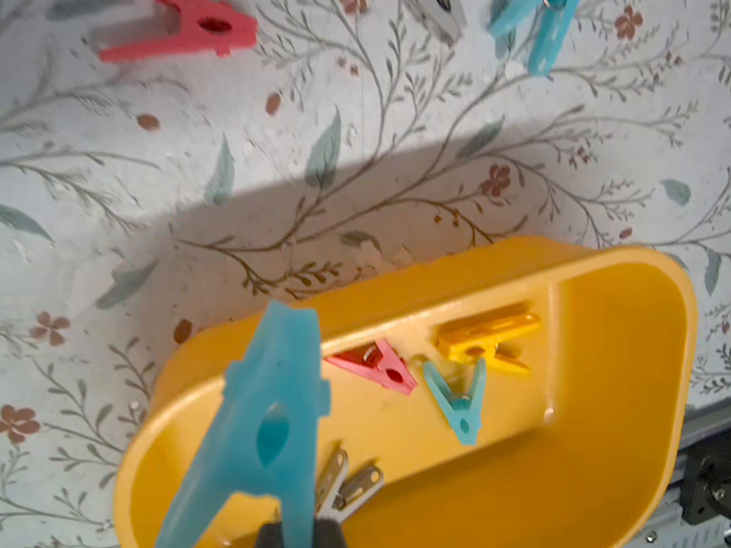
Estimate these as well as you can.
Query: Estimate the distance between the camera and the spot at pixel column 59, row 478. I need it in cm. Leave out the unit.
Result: 19.5
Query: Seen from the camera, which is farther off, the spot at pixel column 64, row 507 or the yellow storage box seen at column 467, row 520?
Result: yellow storage box seen at column 467, row 520
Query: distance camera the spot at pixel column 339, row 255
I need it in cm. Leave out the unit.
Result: 21.1
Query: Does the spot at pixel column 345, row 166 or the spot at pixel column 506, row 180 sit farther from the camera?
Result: spot at pixel column 506, row 180
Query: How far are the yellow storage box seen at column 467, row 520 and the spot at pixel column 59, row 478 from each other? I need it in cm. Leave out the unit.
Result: 21.0
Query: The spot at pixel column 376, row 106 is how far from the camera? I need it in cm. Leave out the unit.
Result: 19.5
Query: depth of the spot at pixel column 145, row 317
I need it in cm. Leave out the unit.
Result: 18.7
